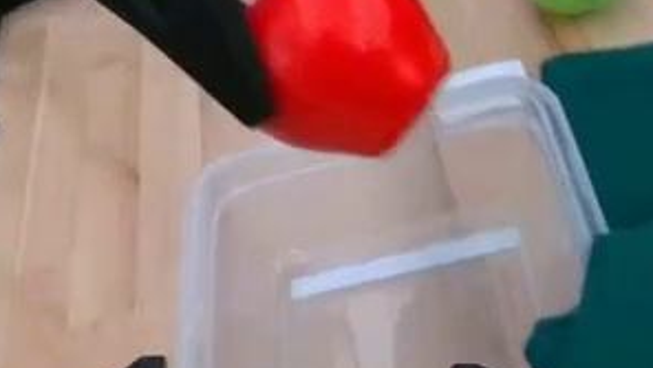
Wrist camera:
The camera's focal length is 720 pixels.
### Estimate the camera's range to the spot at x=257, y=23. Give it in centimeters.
19.9 cm

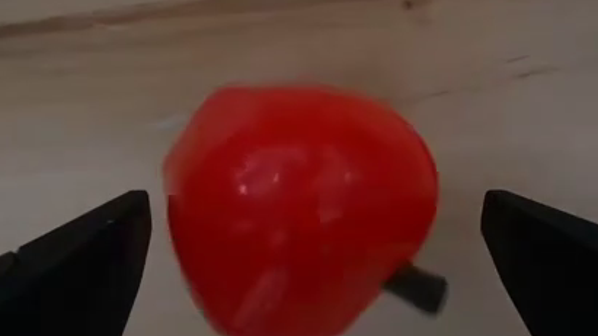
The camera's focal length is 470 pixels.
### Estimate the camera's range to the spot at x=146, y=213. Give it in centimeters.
10.3 cm

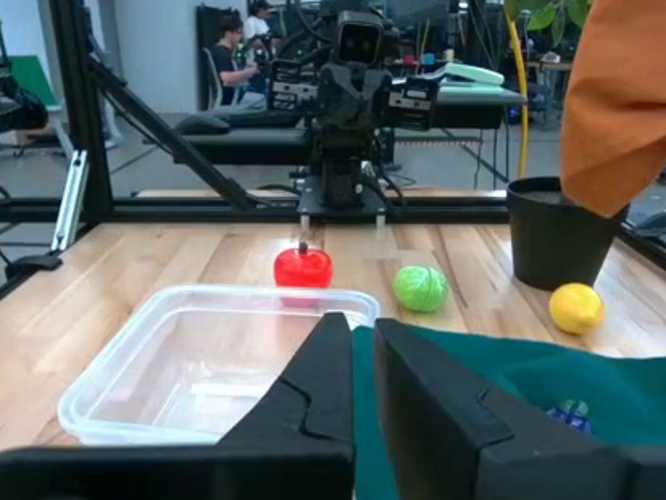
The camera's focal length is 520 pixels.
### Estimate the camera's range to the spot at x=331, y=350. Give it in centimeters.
8.8 cm

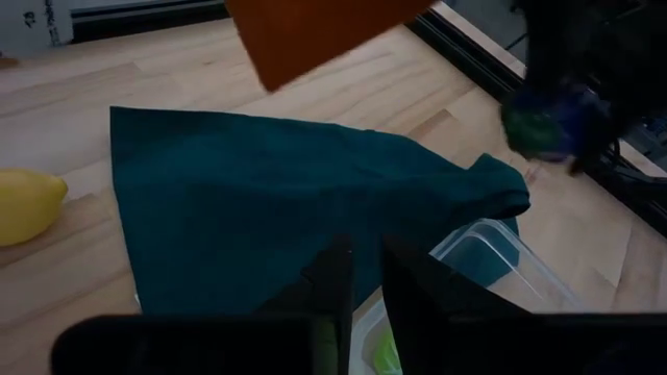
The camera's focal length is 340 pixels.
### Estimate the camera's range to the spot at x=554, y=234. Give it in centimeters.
37.8 cm

